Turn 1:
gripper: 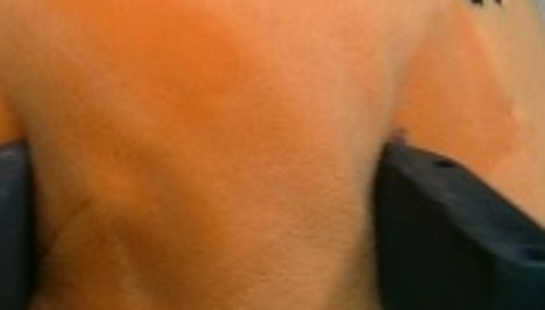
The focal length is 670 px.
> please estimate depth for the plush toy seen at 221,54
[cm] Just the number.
8.1
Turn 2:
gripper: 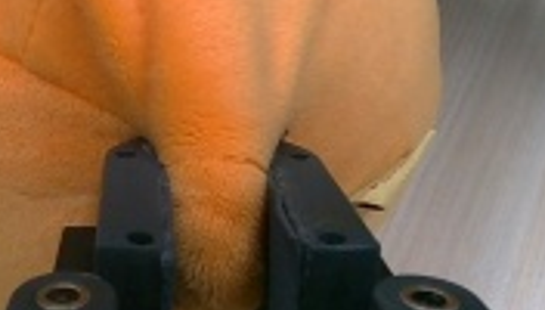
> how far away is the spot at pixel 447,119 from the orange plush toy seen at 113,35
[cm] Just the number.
14.9
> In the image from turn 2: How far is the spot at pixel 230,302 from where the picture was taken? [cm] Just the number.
9.3
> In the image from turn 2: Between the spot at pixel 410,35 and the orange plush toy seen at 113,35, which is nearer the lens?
orange plush toy seen at 113,35
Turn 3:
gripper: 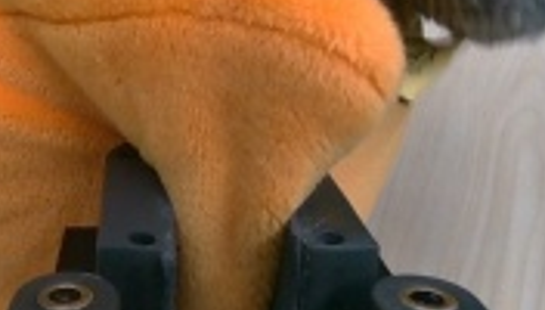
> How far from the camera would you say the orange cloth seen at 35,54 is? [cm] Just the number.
8.9
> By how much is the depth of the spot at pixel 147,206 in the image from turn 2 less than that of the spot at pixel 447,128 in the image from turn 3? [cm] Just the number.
19.3
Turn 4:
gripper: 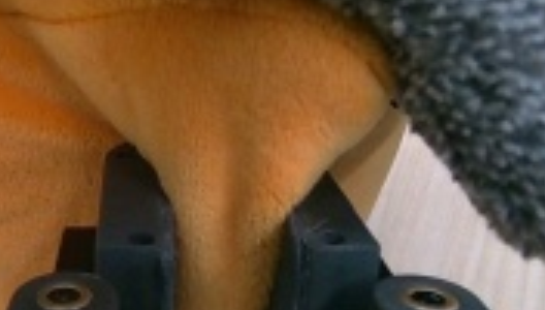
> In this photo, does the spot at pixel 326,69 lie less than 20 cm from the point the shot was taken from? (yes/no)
Yes
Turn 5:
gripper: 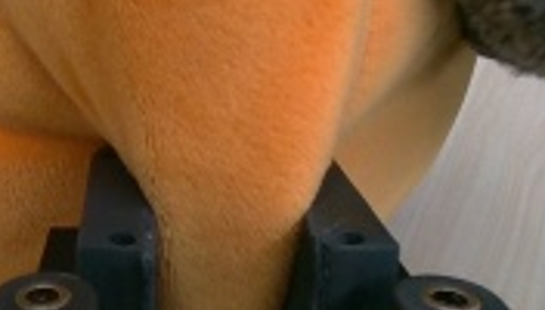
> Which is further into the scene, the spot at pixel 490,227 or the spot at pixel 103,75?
spot at pixel 490,227
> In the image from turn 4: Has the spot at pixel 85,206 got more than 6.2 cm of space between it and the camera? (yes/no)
Yes
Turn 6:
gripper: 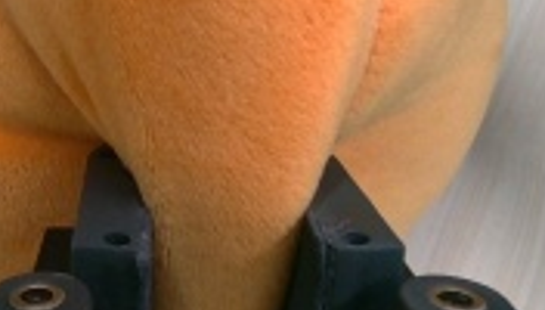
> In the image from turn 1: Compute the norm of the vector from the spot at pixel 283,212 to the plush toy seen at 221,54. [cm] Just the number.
2.1
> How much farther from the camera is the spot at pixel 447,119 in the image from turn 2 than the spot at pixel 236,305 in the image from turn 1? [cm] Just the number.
13.8
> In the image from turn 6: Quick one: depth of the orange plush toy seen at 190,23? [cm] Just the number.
7.7
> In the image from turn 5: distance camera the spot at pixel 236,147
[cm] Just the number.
8.0
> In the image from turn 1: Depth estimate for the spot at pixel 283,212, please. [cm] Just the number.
8.4
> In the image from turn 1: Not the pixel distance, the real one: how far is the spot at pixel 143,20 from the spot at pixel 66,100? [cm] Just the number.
1.4
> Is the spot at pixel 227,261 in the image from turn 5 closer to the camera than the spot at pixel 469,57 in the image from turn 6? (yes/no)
Yes
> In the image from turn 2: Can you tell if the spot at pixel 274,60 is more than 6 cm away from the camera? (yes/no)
Yes
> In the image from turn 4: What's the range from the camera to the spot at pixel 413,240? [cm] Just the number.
22.7
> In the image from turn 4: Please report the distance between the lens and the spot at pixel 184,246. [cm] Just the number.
8.7
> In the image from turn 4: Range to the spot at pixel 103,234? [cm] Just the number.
7.7
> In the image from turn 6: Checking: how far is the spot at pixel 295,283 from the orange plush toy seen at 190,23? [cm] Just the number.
3.5
